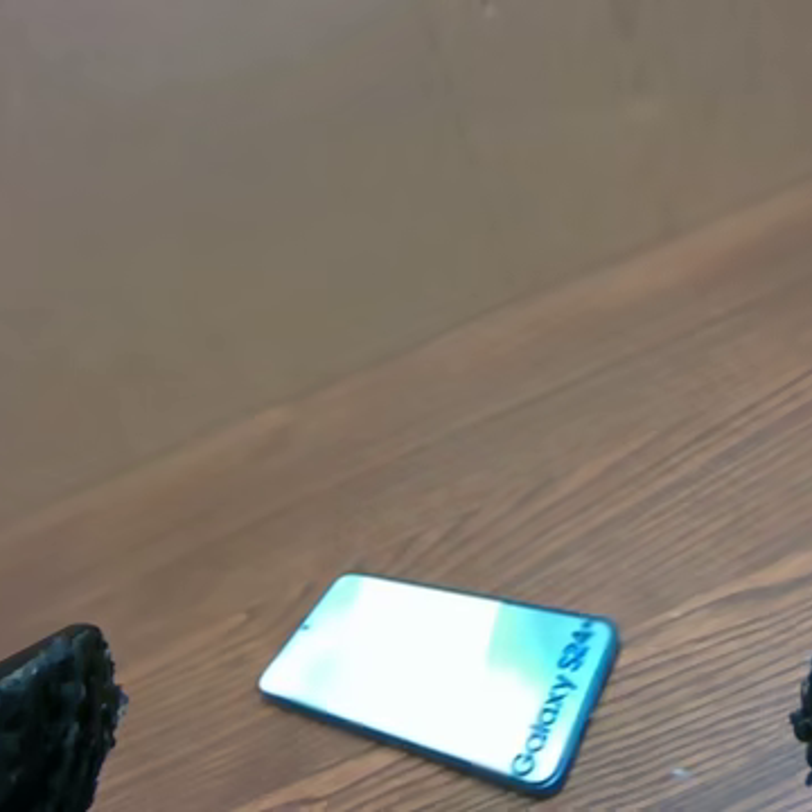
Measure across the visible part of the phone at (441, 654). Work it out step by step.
Physical span ≈ 7.3 cm
Endpoints: (408, 748), (464, 593)
Apparent span = √((464 − 408)² + (748 − 593)²) = 165 px
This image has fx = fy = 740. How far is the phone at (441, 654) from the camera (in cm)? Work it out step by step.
Distance from the camera = focal length × physical span / apparent span = 740 × 7.3 / 165 = 32.7 cm
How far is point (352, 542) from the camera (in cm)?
42.4
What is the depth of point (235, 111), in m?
0.538
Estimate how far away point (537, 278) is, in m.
0.637
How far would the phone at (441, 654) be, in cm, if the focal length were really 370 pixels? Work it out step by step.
Distance from the camera = focal length × physical span / apparent span = 370 × 7.3 / 165 = 16.4 cm
